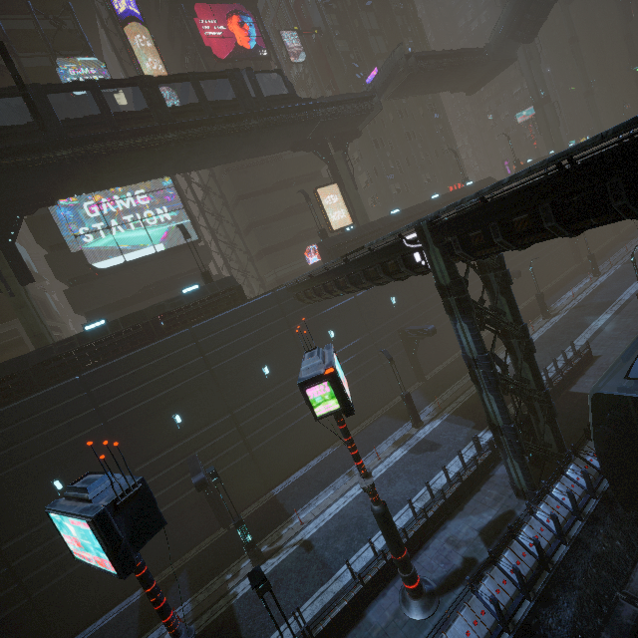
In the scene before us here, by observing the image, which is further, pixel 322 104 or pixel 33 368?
pixel 322 104

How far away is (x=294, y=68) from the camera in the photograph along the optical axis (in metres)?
44.6

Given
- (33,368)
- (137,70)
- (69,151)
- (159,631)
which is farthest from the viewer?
(137,70)

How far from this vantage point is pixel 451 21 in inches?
2704

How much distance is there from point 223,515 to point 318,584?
8048 mm

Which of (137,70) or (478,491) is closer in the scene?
(478,491)

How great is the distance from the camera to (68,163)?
18.4 m

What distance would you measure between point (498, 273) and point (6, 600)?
26668 mm

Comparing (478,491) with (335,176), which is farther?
(335,176)

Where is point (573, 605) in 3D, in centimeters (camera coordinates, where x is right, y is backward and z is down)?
(792, -991, 891)

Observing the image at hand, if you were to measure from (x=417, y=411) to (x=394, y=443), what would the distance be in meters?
2.55

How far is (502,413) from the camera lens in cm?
1215

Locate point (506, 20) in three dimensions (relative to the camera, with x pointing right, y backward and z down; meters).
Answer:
(19.86, -33.72, -31.56)

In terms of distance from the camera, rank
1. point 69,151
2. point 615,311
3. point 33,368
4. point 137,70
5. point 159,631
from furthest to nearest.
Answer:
point 137,70 → point 615,311 → point 69,151 → point 33,368 → point 159,631

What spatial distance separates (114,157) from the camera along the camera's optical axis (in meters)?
19.4

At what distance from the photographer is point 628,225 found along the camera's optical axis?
157 feet

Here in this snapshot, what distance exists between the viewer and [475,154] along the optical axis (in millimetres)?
73688

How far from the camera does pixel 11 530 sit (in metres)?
15.4

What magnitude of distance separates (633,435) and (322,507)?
1400cm

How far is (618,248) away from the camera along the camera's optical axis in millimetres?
39344

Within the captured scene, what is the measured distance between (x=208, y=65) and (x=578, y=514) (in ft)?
146

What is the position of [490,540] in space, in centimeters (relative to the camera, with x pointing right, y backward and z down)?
(654, -1213, 844)

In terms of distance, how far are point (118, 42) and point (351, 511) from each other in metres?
55.9
